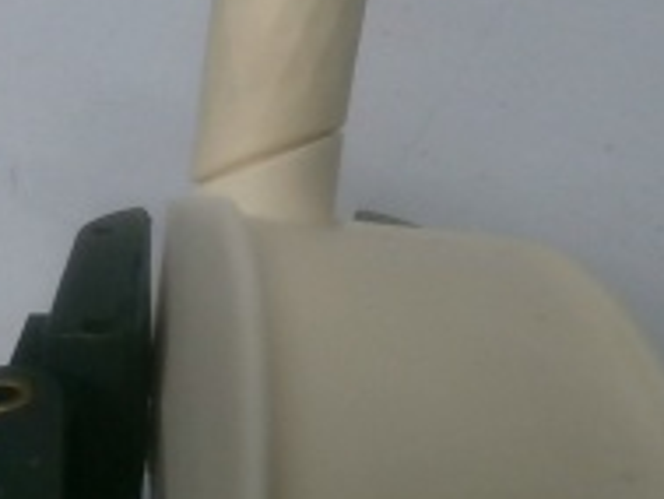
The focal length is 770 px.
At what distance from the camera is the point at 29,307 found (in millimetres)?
199

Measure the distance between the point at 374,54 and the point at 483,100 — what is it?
0.119ft

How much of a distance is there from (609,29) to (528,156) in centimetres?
4.6

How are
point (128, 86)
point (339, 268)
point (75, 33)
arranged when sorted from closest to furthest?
1. point (339, 268)
2. point (128, 86)
3. point (75, 33)

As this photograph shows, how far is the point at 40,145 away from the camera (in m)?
0.233

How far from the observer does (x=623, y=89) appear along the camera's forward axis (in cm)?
20.5

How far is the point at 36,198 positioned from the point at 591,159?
15.2cm

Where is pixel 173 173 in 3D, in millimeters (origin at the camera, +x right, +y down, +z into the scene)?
(-46, -22, 217)

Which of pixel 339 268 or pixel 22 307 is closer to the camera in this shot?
pixel 339 268

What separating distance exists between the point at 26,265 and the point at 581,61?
15.9cm

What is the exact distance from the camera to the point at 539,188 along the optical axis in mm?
193

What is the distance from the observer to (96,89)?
0.796 feet

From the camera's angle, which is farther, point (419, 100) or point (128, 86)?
point (128, 86)

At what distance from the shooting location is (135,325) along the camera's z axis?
0.259ft

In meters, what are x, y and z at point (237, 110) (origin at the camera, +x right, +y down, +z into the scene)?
(-0.013, -0.018, 0.100)

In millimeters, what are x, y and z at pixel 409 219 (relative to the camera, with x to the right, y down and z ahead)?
(18, -7, 194)

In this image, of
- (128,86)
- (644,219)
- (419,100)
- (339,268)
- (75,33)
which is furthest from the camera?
(75,33)

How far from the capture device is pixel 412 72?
0.221 m

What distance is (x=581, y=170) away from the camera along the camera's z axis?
7.63 inches

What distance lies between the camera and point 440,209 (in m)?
0.194

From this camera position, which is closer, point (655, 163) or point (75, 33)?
point (655, 163)

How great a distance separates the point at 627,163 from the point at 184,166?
4.43 inches

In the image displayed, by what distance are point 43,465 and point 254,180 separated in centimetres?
5.4
